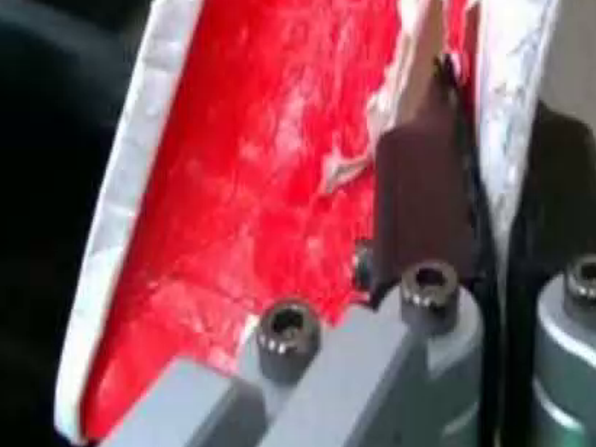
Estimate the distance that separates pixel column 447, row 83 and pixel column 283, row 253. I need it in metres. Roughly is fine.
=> Just about 0.04 m.
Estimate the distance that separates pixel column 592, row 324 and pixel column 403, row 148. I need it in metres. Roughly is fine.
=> Just about 0.04 m.
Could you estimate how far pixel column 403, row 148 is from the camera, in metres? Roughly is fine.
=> Pixel column 403, row 148 sits about 0.12 m away.
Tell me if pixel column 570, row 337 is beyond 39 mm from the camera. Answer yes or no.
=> yes
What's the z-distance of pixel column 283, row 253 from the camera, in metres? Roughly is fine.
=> The depth is 0.15 m.
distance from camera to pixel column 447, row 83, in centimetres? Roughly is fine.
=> That's 13 cm.
